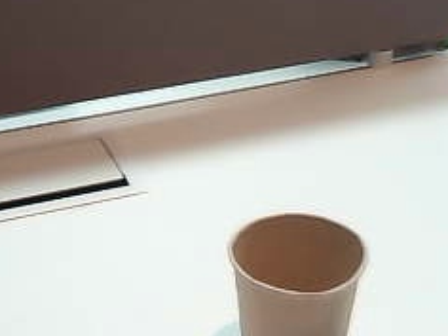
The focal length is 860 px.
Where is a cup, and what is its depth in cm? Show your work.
Pixel: (298, 262)
Opposite edges: (239, 317), (352, 303)
Span in the image = √((352 - 239)² + (317 - 303)²) = 114 px
Physical span ≈ 5.9 cm
Depth = focal length × physical span / span in the image = 860 × 5.9 / 114 = 44.5 cm
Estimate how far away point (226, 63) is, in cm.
82.4
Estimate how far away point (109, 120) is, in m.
0.812
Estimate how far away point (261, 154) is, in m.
0.743
